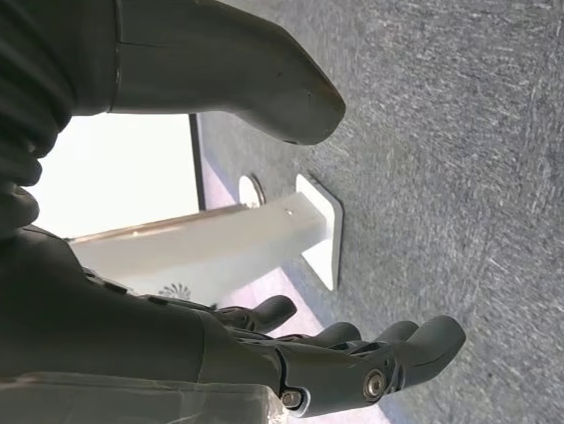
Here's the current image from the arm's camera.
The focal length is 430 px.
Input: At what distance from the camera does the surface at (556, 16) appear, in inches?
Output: 25.3 in
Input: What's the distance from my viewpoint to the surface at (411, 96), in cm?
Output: 103.6 cm
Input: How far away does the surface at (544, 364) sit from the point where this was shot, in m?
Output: 0.813 m
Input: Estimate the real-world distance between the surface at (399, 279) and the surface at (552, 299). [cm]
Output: 53.8 cm
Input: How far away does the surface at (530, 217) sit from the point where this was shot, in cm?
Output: 77.1 cm
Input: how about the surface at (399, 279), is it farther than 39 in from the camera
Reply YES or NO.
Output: YES
